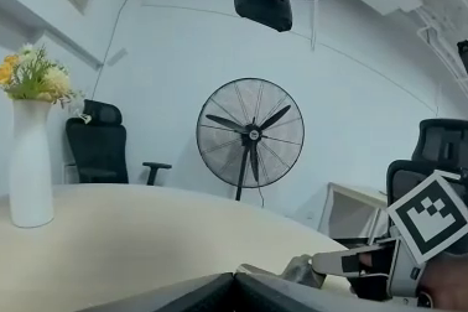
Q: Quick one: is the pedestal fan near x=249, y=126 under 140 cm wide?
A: yes
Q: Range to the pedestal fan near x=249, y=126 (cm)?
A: 132.2
